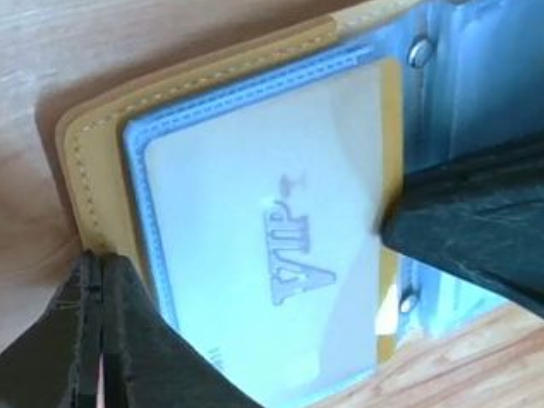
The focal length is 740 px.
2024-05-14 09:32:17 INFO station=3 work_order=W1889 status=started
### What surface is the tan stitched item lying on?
A wooden surface

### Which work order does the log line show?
W1889

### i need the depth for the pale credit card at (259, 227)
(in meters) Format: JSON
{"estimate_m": 0.157}

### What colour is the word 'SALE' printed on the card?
It says 'VIP', not 'SALE'; the letters are greyish purple

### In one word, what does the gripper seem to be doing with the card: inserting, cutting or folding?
Inserting

